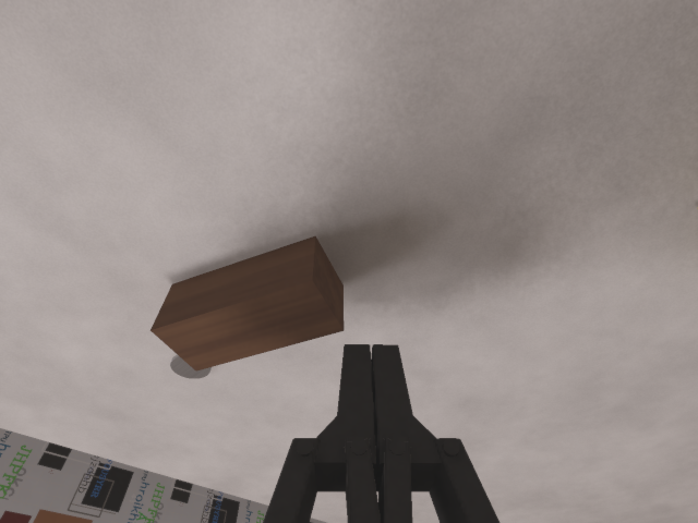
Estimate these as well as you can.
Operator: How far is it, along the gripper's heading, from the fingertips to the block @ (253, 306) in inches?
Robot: 0.4
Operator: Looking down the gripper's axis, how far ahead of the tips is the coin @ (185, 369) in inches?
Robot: 1.2
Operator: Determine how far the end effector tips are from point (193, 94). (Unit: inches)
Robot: 4.2
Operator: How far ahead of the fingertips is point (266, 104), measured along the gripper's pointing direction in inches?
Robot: 1.4
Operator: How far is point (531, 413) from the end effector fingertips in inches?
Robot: 6.1
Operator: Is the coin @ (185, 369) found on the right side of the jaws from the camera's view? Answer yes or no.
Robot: No
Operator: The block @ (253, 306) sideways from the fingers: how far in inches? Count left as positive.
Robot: 1.6
